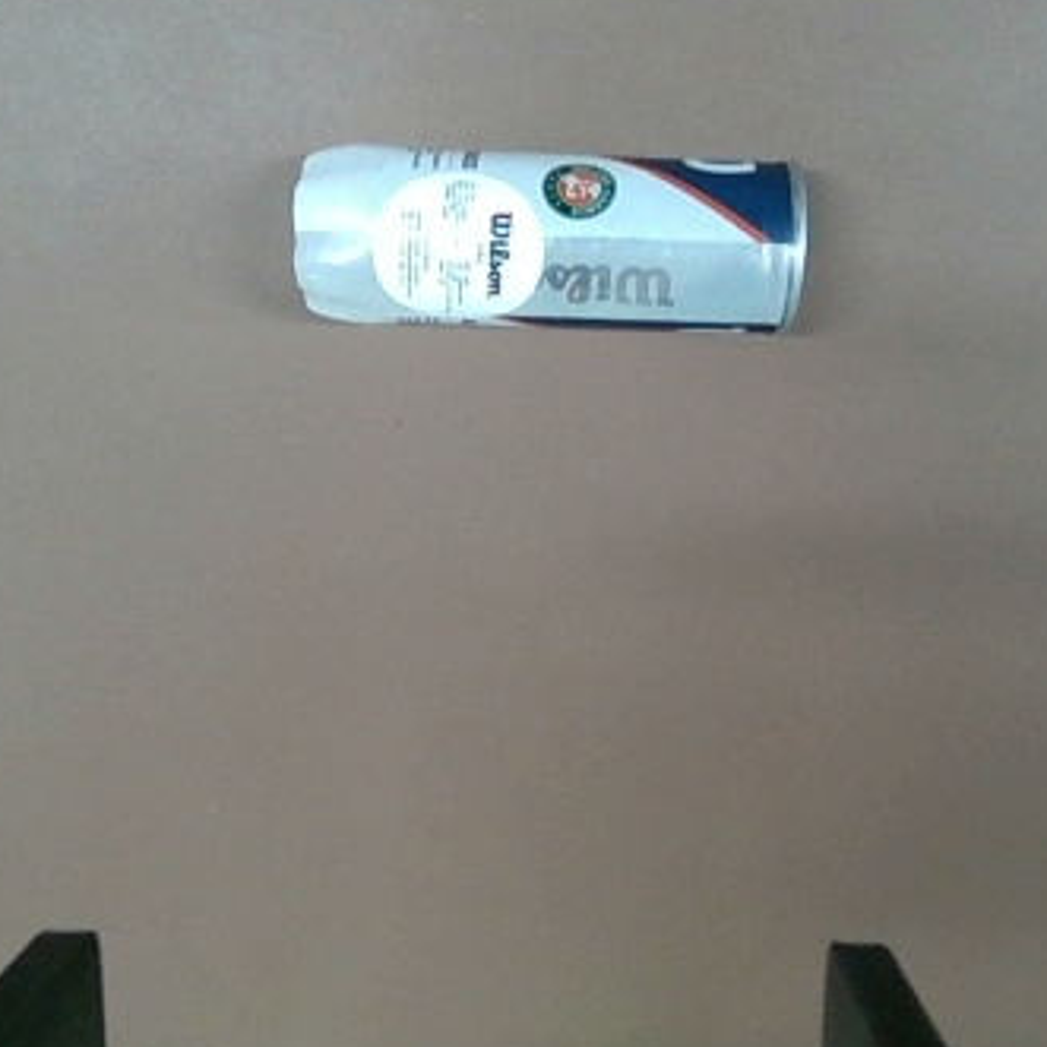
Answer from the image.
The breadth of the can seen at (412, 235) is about 7.1 centimetres.
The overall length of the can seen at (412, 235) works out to 21.1 centimetres.
